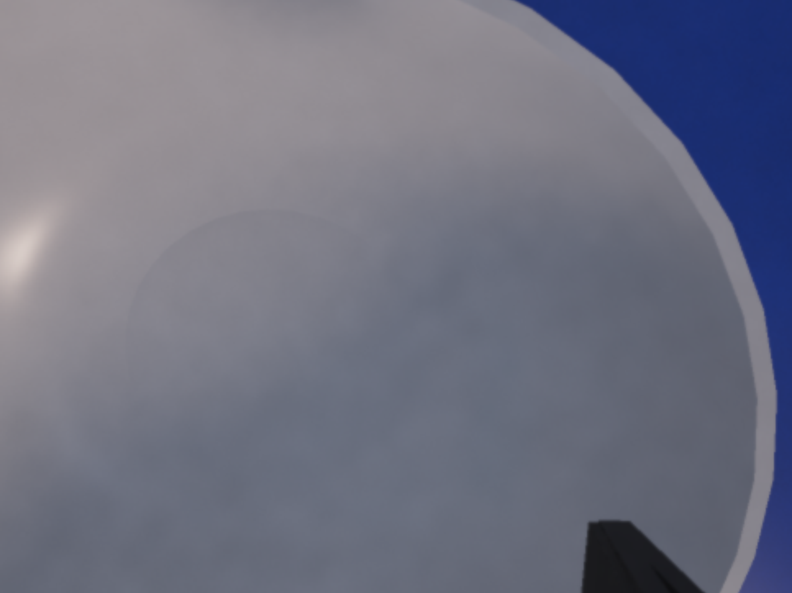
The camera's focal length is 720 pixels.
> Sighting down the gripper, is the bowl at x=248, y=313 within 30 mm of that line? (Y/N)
Y.
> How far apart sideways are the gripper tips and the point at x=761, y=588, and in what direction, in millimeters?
right by 119
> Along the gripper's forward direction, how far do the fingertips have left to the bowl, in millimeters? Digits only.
70
